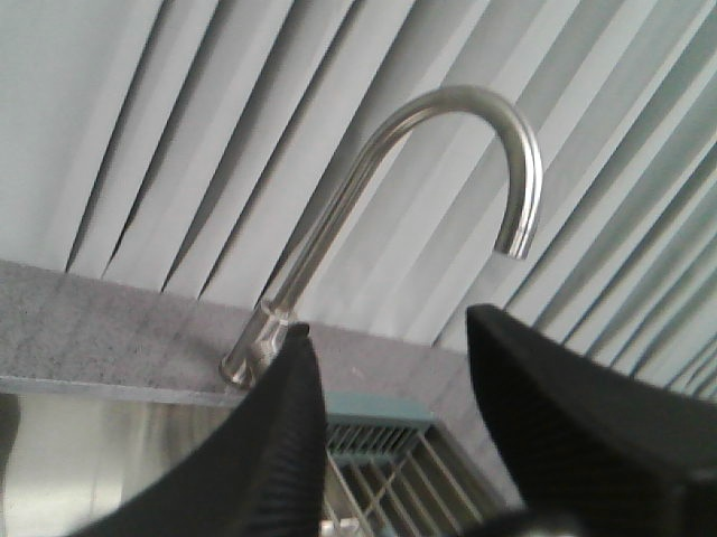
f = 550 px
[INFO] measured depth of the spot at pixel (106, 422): 49.4 cm
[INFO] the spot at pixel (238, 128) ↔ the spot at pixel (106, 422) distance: 31.4 cm
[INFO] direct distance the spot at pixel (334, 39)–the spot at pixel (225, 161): 17.3 cm
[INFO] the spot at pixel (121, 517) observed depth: 6.1 cm
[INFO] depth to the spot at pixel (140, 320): 58.1 cm
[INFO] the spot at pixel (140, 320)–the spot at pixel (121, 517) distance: 55.5 cm
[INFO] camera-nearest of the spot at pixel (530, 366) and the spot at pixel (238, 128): The spot at pixel (530, 366)
